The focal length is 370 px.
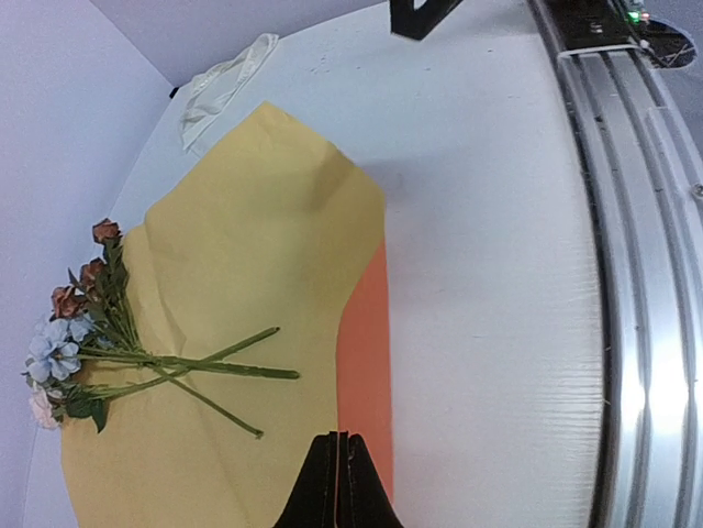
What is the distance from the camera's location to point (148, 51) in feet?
2.217

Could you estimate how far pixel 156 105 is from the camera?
736mm

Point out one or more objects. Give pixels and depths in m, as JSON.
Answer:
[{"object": "paper", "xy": [242, 275], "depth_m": 0.346}, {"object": "rail", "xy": [637, 275], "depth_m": 0.178}]

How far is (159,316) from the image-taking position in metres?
0.379

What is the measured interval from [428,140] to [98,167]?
0.634m

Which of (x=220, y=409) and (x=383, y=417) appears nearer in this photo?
(x=383, y=417)

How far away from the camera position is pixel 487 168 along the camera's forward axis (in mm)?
275

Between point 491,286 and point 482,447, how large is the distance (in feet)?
0.337

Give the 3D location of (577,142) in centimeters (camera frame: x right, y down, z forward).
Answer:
(18.5, -9.0, 24.6)

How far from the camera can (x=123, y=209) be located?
56.6 cm

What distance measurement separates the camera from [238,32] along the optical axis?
2.040 ft

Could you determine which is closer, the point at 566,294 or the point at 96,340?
the point at 566,294

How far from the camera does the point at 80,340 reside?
14.53 inches

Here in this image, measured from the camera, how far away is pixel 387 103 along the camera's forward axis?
0.366m

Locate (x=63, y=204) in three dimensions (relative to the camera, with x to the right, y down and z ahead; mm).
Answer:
(-510, -97, 548)

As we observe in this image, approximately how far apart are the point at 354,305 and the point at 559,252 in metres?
0.151

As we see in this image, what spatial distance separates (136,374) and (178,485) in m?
0.140

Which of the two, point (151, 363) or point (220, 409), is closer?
point (220, 409)
